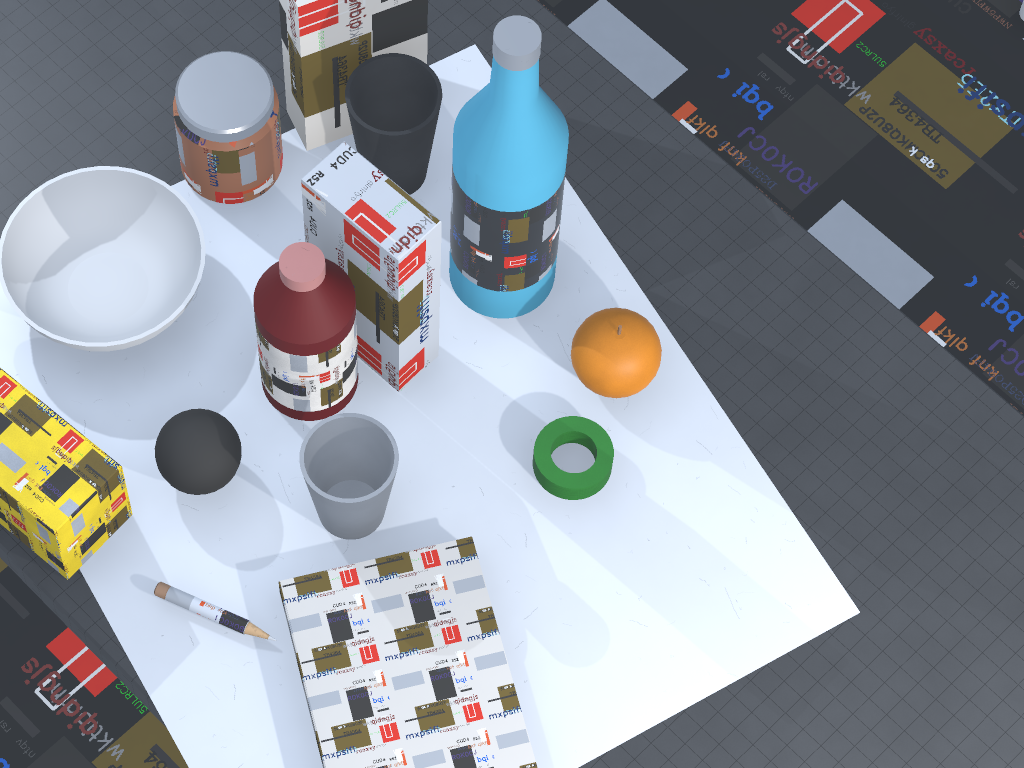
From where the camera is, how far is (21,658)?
277.5cm

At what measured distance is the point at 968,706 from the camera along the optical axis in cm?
182.0

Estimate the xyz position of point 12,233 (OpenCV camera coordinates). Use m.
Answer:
(-0.349, -0.105, 1.906)

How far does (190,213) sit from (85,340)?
11.5cm

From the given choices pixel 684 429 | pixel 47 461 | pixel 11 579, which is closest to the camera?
pixel 47 461

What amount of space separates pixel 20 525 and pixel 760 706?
0.507m

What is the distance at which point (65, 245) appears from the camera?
1943 mm

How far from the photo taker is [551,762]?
5.881 ft

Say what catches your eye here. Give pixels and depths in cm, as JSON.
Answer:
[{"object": "jar", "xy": [228, 127], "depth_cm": 188.8}, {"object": "bowl", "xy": [102, 258], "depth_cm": 194.5}]

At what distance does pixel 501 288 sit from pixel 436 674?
0.920 ft

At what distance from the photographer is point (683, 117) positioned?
10.149 ft

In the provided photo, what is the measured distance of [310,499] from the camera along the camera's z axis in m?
1.871

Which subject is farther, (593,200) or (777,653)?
(593,200)

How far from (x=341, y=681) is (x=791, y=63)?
1.515 meters

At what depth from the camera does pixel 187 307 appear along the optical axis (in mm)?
1935

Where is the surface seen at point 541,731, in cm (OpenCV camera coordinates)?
(1.9, 22.9, 180.2)

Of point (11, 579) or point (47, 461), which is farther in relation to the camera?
point (11, 579)

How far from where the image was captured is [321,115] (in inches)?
77.24
